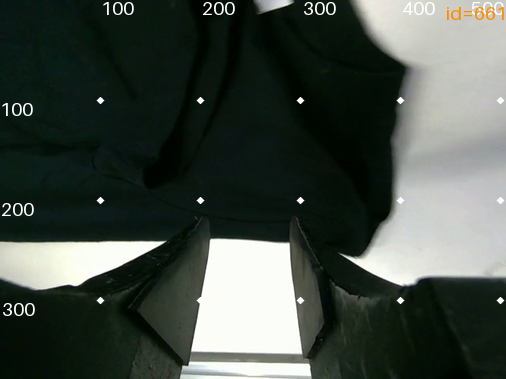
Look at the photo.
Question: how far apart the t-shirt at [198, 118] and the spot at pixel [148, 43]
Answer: around 6.6 cm

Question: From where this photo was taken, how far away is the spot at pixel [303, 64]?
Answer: around 19.7 cm

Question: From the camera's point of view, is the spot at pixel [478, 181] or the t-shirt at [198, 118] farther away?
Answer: the t-shirt at [198, 118]

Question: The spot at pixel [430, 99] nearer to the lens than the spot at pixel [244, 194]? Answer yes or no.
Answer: yes

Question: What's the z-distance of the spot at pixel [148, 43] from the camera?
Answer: around 22.7 cm

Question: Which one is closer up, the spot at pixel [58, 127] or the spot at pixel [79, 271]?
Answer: the spot at pixel [58, 127]

